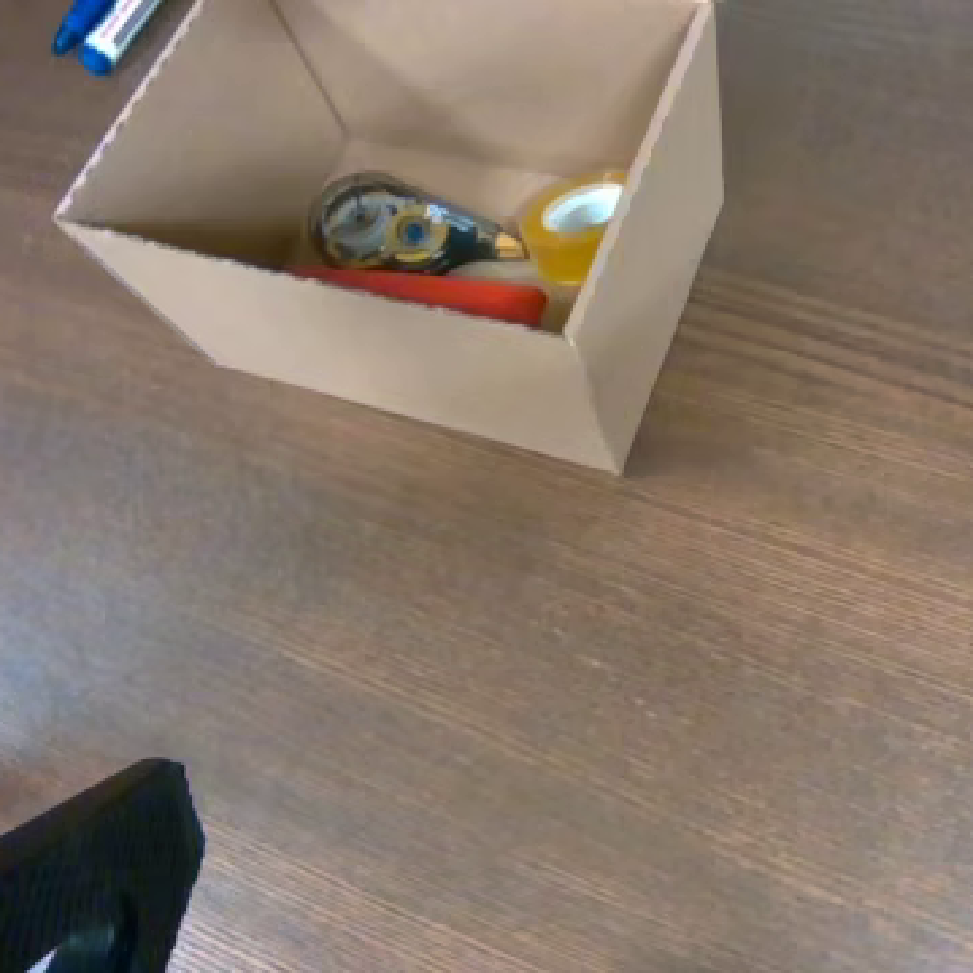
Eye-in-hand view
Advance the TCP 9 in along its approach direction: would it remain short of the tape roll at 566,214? yes
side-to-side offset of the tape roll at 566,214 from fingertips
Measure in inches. left 0.9 in
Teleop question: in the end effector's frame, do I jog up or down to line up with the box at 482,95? up
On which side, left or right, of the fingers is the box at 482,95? left
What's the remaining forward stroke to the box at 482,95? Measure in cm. 32.5 cm
